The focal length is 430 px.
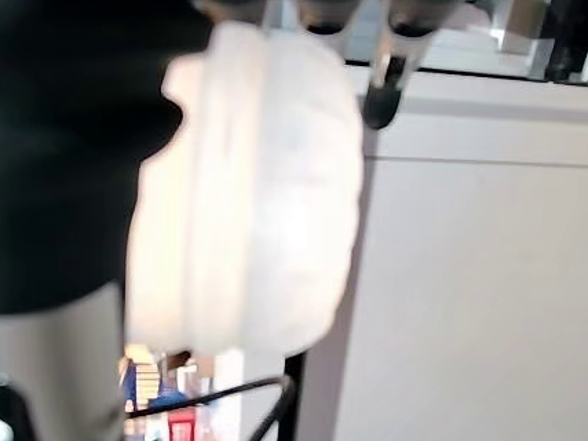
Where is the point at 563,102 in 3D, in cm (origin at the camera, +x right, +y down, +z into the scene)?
(25.1, -10.9, 44.0)

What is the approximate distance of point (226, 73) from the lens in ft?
0.33

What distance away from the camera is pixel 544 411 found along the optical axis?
55.0 cm

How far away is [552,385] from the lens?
0.54m

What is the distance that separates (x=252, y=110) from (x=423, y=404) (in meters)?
0.49

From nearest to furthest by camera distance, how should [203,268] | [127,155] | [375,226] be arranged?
[127,155], [203,268], [375,226]

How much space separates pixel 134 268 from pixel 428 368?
18.29 inches

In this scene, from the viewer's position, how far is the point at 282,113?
0.11 metres

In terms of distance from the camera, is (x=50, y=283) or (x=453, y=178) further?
(x=453, y=178)

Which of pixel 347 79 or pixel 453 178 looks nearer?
pixel 347 79

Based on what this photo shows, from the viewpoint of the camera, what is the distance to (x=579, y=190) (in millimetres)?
475

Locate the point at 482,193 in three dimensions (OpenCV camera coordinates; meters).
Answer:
(0.187, -0.026, 0.456)

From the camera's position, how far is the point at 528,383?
53.2cm

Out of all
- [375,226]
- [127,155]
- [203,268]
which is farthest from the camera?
[375,226]

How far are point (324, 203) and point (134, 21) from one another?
67 millimetres

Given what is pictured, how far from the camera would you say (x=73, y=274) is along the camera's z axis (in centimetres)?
7.6

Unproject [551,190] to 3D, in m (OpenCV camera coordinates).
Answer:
(0.259, -0.029, 0.470)

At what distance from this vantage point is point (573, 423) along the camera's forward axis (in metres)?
0.57

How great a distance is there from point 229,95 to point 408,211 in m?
0.37

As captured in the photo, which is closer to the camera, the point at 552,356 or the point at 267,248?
the point at 267,248

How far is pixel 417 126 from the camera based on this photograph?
418 millimetres

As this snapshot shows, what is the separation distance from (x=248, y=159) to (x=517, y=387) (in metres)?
0.55
